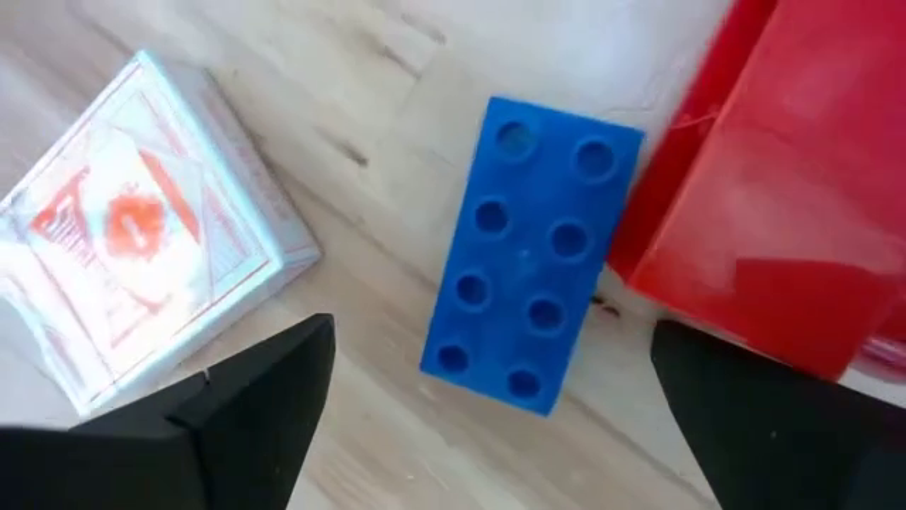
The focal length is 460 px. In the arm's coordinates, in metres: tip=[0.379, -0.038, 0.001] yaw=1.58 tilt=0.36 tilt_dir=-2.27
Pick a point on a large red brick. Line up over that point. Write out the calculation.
Large red brick: at (793, 199)
Where the gripper would land: (497, 335)
Error right in the picture ≈ 0.050 m
Error up in the picture ≈ 0.032 m
Picture right, in the arm's axes = (cos(yaw), sin(yaw)) = (cos(1.58), sin(1.58)) = (-0.009, 1.000)
Picture up, in the arm's axes = (-sin(yaw), cos(yaw)) = (-1.000, -0.009)
Move = error right * picture right + error up * picture up = 0.050 * (-0.009, 1.000) + 0.032 * (-1.000, -0.009) = (-0.032, 0.050) m
Goal = tip + move = (0.379, -0.038) + (-0.032, 0.050) = (0.347, 0.012) m
Length of the move = sqrt((-0.032)^2 + 0.050^2) = 0.059 m
Lined up before the move (within 0.02 m)? 0.059 >= 0.02, so no
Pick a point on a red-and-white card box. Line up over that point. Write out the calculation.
Red-and-white card box: at (135, 242)
Where the gripper would land: (497, 335)
Error right in the picture ≈ -0.099 m
Error up in the picture ≈ 0.020 m
Picture right, in the arm's axes = (cos(yaw), sin(yaw)) = (cos(1.58), sin(1.58)) = (-0.009, 1.000)
Picture up, in the arm's axes = (-sin(yaw), cos(yaw)) = (-1.000, -0.009)
Move = error right * picture right + error up * picture up = -0.099 * (-0.009, 1.000) + 0.020 * (-1.000, -0.009) = (-0.019, -0.099) m
Goal = tip + move = (0.379, -0.038) + (-0.019, -0.099) = (0.360, -0.137) m
Length of the move = sqrt((-0.019)^2 + (-0.099)^2) = 0.101 m
Lined up before the move (within 0.02 m)? 0.101 >= 0.02, so no
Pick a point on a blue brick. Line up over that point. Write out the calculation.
Blue brick: at (535, 255)
Where the gripper would land: (497, 335)
Error right in the picture ≈ 0.010 m
Error up in the picture ≈ 0.020 m
Picture right, in the arm's axes = (cos(yaw), sin(yaw)) = (cos(1.58), sin(1.58)) = (-0.009, 1.000)
Picture up, in the arm's axes = (-sin(yaw), cos(yaw)) = (-1.000, -0.009)
Move = error right * picture right + error up * picture up = 0.010 * (-0.009, 1.000) + 0.020 * (-1.000, -0.009) = (-0.020, 0.010) m
Goal = tip + move = (0.379, -0.038) + (-0.020, 0.010) = (0.359, -0.028) m
Length of the move = sqrt((-0.020)^2 + 0.010^2) = 0.022 m
Lined up before the move (within 0.02 m)? 0.022 >= 0.02, so no
